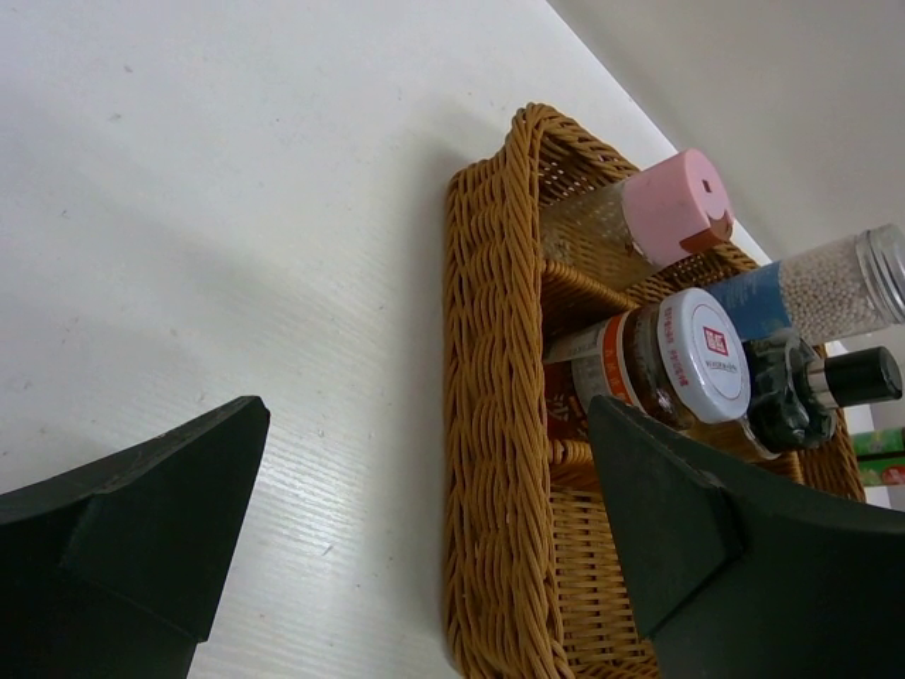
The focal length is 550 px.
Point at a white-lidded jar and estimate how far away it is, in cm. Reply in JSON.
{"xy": [837, 290], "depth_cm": 31.4}
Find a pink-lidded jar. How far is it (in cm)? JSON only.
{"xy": [620, 232], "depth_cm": 26.6}
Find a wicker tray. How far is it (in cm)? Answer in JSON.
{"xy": [535, 604], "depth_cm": 19.1}
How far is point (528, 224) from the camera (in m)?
0.248
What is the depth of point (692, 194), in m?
0.242
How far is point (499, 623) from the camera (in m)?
0.209
